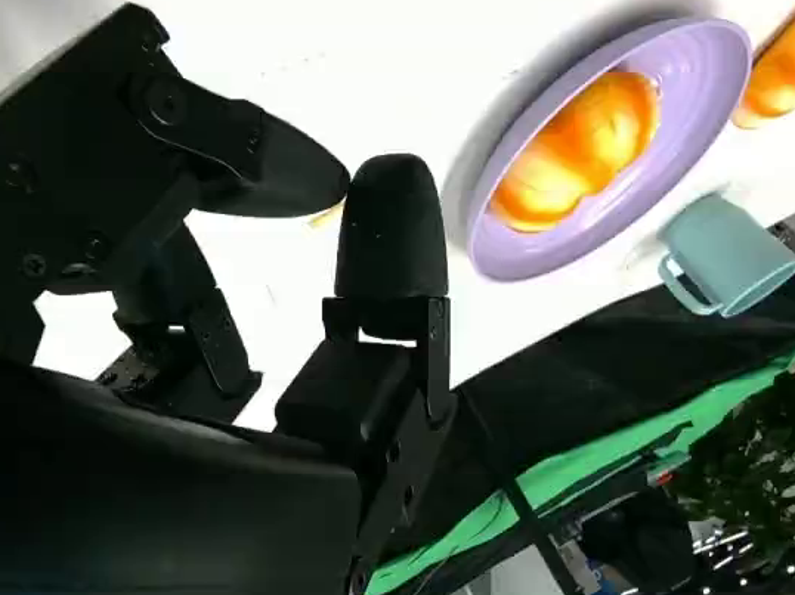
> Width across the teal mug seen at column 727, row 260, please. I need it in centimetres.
approx. 11.6 centimetres
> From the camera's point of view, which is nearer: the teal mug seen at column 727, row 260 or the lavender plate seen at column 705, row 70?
the lavender plate
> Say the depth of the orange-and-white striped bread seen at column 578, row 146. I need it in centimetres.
approx. 30.3 centimetres
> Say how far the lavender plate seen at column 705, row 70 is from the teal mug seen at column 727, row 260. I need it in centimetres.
approx. 21.7 centimetres
